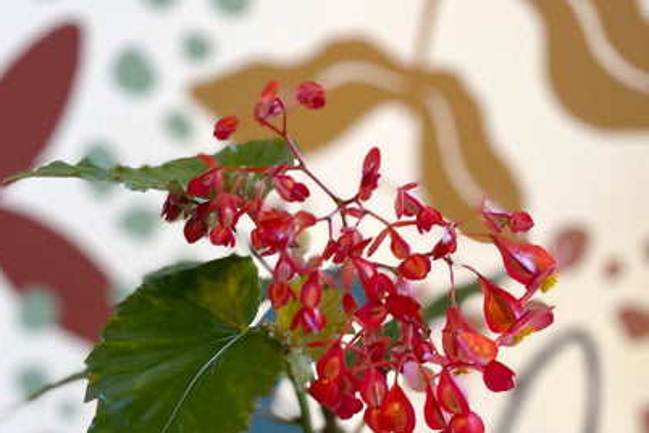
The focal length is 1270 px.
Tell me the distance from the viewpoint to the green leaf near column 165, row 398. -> 60.5 centimeters
